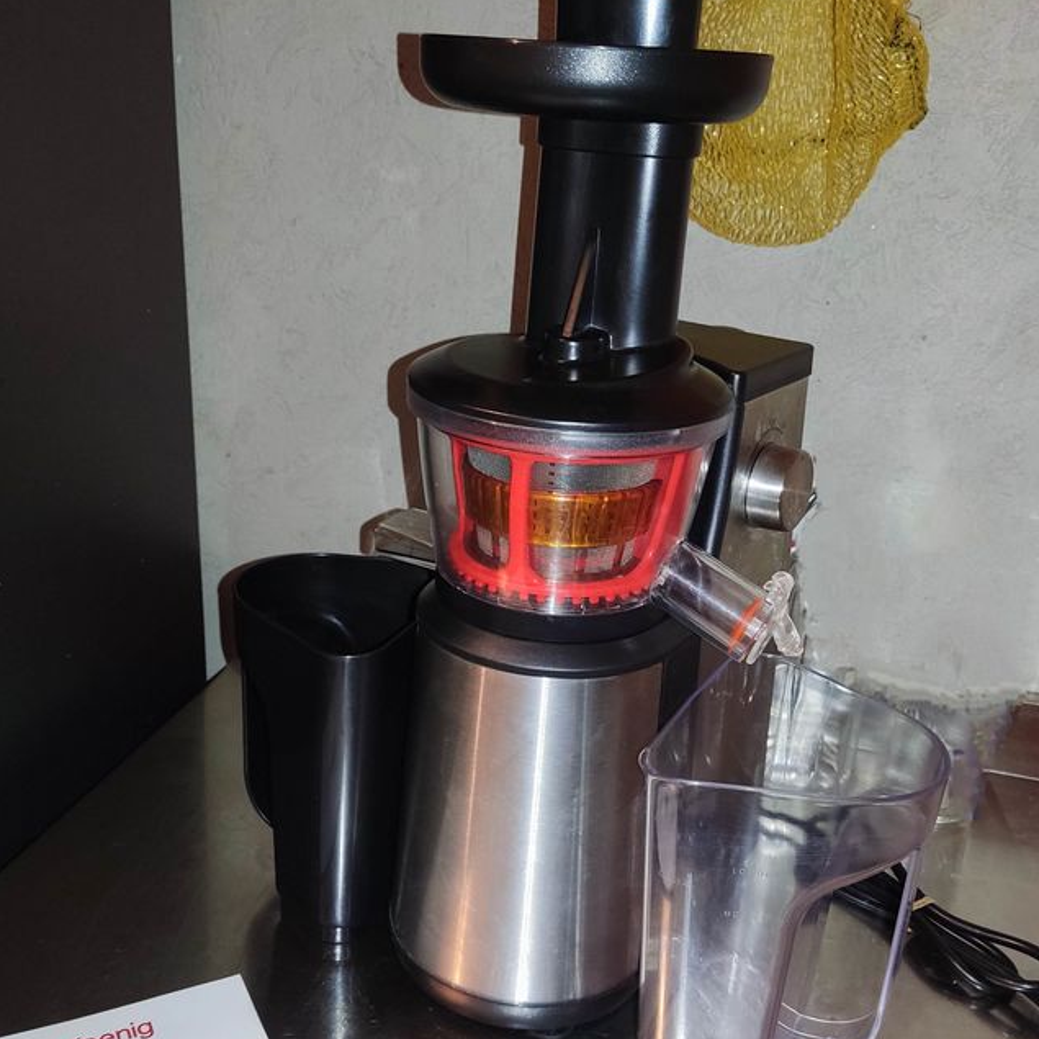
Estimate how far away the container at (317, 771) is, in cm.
69.3
